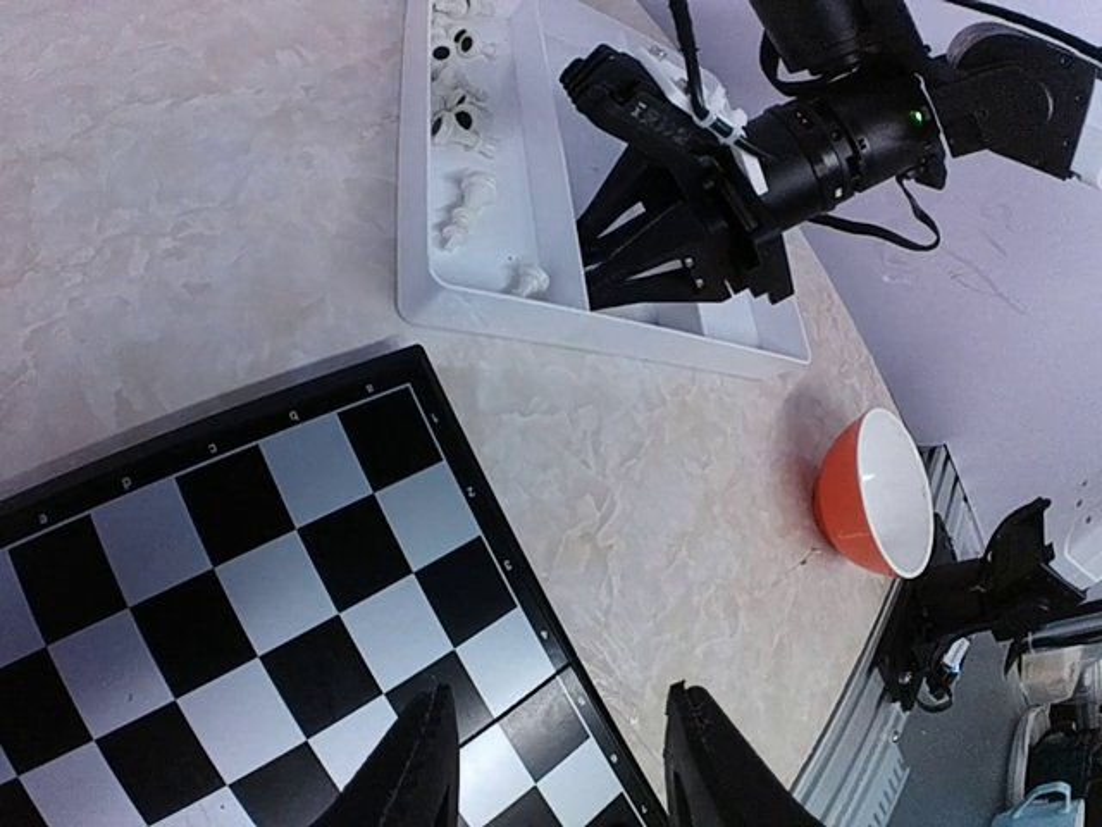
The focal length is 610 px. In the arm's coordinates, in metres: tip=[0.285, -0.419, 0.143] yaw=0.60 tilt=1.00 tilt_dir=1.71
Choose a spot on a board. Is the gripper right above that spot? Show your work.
Board: at (231, 595)
Spot straight below the gripper: (362, 681)
Error right in the image ~ -0.046 m
Error up in the image ~ 0.024 m
Image right, in the arm's axes = (cos(yaw), sin(yaw)) = (cos(0.60), sin(0.60)) = (0.825, 0.565)
Image up, in the arm's axes = (-sin(yaw), cos(yaw)) = (-0.565, 0.825)
Move = error right * image right + error up * image up = -0.046 * (0.825, 0.565) + 0.024 * (-0.565, 0.825) = (-0.052, -0.006) m
New position = tip + move = (0.285, -0.419) + (-0.052, -0.006) = (0.233, -0.425) m
Distance to move = sqrt((-0.052)**2 + (-0.006)**2) = 0.052 m
Lined up (within 0.02 m)? 0.052 >= 0.02, so no
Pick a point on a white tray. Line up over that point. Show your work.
White tray: at (553, 159)
Spot straight below the gripper: (362, 681)
Error right in the image ~ 0.074 m
Error up in the image ~ 0.257 m
Image right, in the arm's axes = (cos(yaw), sin(yaw)) = (cos(0.60), sin(0.60)) = (0.825, 0.565)
Image up, in the arm's axes = (-sin(yaw), cos(yaw)) = (-0.565, 0.825)
Move = error right * image right + error up * image up = 0.074 * (0.825, 0.565) + 0.257 * (-0.565, 0.825) = (-0.084, 0.254) m
New position = tip + move = (0.285, -0.419) + (-0.084, 0.254) = (0.201, -0.165) m
Distance to move = sqrt((-0.084)**2 + 0.254**2) = 0.268 m
Already lined up (within 0.02 m)? 0.268 >= 0.02, so no
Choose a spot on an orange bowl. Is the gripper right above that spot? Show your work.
Orange bowl: at (858, 529)
Spot straight below the gripper: (362, 681)
Error right in the image ~ 0.283 m
Error up in the image ~ 0.070 m
Image right, in the arm's axes = (cos(yaw), sin(yaw)) = (cos(0.60), sin(0.60)) = (0.825, 0.565)
Image up, in the arm's axes = (-sin(yaw), cos(yaw)) = (-0.565, 0.825)
Move = error right * image right + error up * image up = 0.283 * (0.825, 0.565) + 0.070 * (-0.565, 0.825) = (0.194, 0.218) m
New position = tip + move = (0.285, -0.419) + (0.194, 0.218) = (0.479, -0.201) m
Distance to move = sqrt(0.194**2 + 0.218**2) = 0.292 m
Lined up (within 0.02 m)? 0.292 >= 0.02, so no
